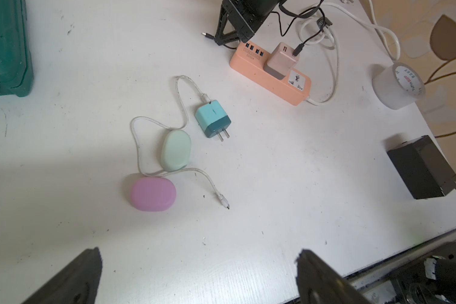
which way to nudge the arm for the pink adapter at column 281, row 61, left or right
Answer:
right
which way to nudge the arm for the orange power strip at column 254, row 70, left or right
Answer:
right
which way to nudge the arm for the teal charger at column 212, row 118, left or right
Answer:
right
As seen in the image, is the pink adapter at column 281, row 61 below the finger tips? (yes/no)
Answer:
no
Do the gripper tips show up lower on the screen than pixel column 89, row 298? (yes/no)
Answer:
no
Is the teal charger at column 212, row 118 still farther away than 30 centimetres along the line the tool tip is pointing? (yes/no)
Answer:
no
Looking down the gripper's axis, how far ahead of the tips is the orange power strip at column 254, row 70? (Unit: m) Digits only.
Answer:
0.329
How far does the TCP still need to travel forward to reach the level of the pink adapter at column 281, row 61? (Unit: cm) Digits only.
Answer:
29.3
